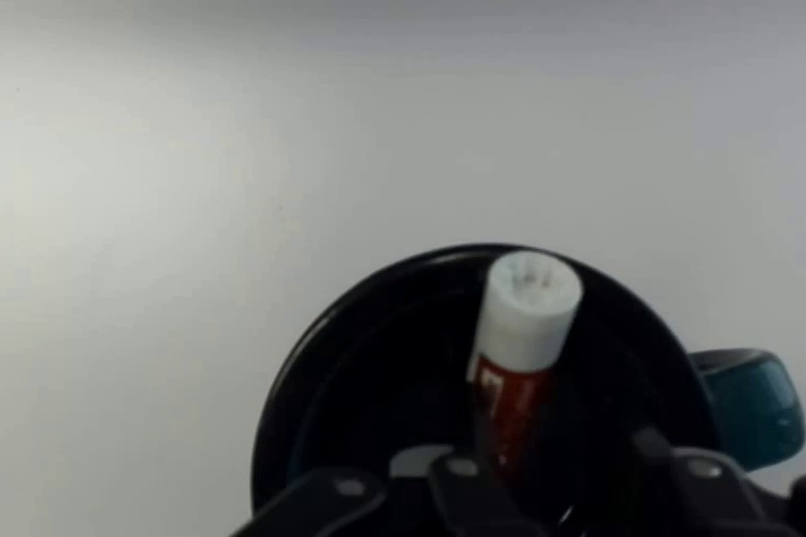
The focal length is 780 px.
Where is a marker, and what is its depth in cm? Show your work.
Location: (520, 328)
Endpoints: (473, 347), (551, 374)
Apparent span = √((551 - 473)² + (374 - 347)²) = 83 px
Physical span ≈ 1.6 cm
Distance = focal length × physical span / apparent span = 780 × 1.6 / 83 = 15.0 cm
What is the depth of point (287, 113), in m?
0.26
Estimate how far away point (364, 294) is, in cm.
17.4
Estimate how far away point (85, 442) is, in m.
0.26
